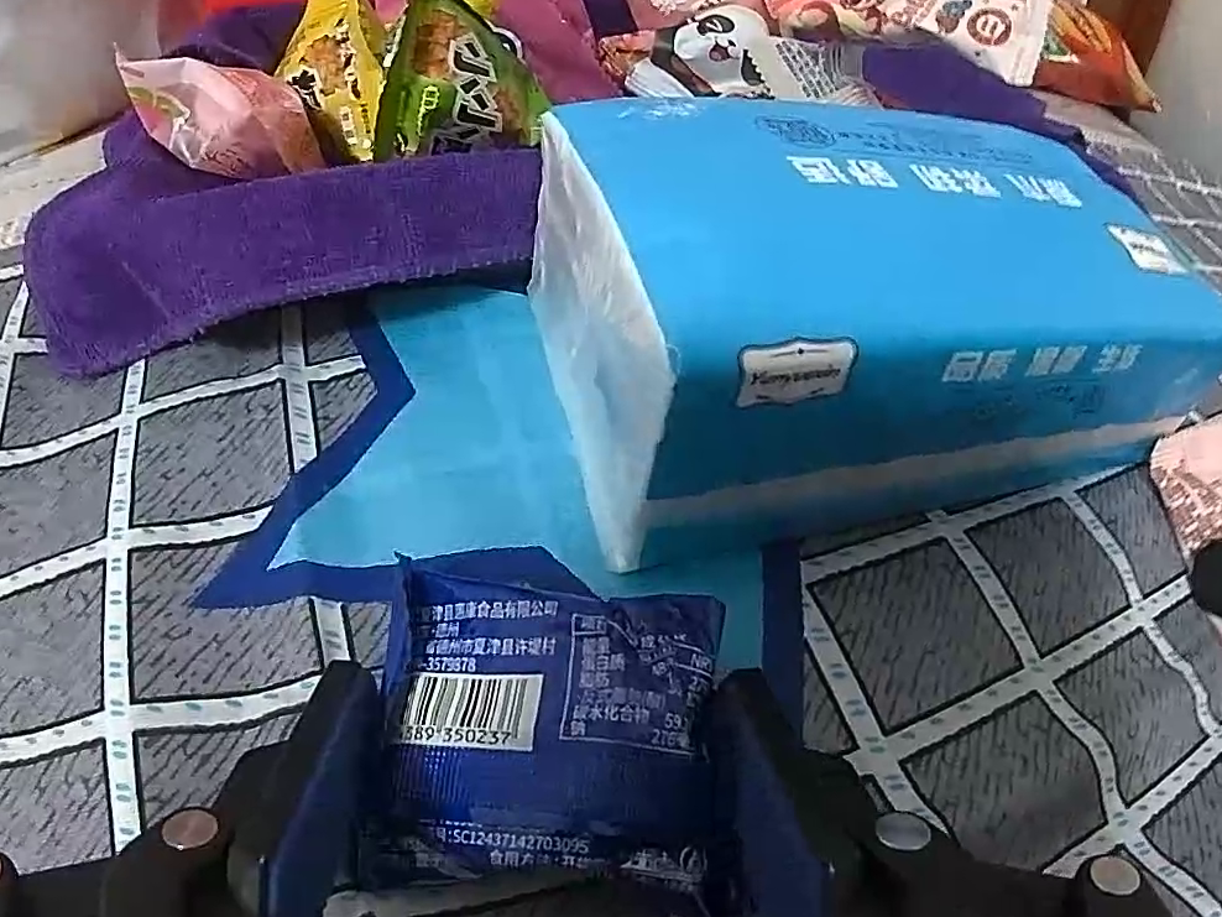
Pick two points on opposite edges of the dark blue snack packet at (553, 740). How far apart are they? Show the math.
True span ≈ 4.6 cm
Edge pixels: (385, 725), (707, 755)
Span in the image = sqrt((707 - 385)^2 + (755 - 725)^2) = 323 px
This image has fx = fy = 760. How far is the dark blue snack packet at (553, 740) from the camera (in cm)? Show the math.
Depth = focal length * true span / span in the image = 760 * 4.6 / 323 = 10.8 cm
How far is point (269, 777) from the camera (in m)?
0.081
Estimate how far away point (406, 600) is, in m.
0.118
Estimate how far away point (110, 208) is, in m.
0.152
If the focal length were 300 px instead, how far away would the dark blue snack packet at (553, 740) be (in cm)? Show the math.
Depth = focal length * true span / span in the image = 300 * 4.6 / 323 = 4.3 cm
